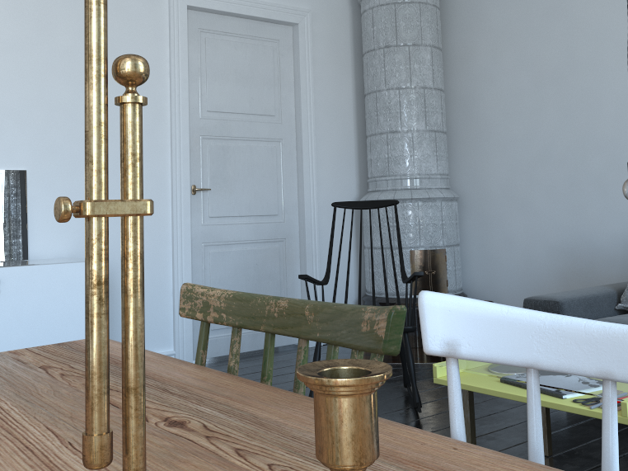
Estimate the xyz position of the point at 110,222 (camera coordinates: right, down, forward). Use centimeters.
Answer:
(-123, -8, 441)

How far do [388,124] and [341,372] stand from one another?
5.04m

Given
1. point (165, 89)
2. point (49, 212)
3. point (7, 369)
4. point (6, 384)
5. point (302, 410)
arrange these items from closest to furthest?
point (302, 410), point (6, 384), point (7, 369), point (49, 212), point (165, 89)

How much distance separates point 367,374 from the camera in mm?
241

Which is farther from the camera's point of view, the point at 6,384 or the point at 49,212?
the point at 49,212

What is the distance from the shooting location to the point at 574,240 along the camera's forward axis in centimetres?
476

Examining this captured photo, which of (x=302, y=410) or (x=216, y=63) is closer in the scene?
(x=302, y=410)

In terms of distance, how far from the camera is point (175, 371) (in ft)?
3.37

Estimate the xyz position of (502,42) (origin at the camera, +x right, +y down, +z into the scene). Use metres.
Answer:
(1.36, -1.38, 5.10)

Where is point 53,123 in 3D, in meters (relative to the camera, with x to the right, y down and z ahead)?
(-1.52, -0.65, 4.18)

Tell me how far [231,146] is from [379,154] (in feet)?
3.55

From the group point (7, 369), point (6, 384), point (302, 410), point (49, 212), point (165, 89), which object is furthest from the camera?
point (165, 89)

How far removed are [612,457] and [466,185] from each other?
16.1 feet

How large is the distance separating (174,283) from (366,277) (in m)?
1.50

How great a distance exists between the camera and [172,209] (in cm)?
464

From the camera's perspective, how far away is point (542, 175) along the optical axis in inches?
194

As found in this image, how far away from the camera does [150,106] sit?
4553 mm

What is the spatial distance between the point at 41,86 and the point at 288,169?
185 cm

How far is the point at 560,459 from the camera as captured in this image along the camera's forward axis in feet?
9.21

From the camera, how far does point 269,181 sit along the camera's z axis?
5.17 metres

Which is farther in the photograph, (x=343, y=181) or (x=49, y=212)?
(x=343, y=181)

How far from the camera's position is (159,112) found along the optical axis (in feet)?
15.1

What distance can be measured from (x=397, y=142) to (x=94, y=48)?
492 centimetres
